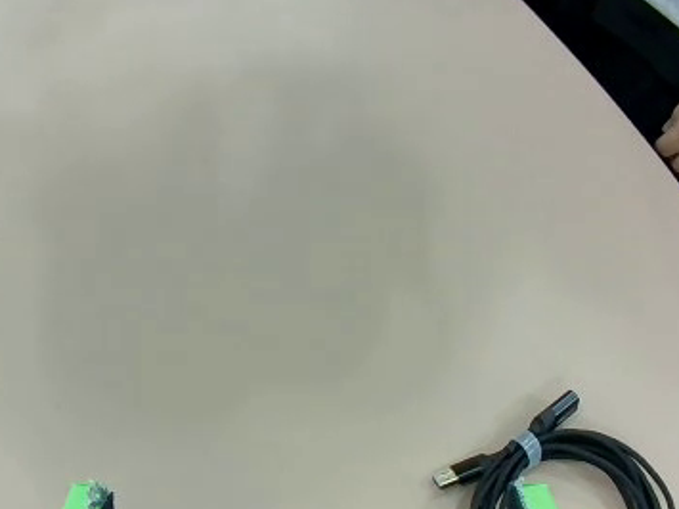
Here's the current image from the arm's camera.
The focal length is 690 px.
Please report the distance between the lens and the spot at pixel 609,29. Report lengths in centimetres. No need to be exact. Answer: 62 cm
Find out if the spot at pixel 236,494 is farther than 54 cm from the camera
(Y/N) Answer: N
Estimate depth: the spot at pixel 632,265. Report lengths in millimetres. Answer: 464 mm
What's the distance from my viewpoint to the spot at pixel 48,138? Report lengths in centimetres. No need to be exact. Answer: 46 cm
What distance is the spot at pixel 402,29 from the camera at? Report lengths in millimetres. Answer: 539 mm
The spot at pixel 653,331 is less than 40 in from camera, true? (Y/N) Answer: Y
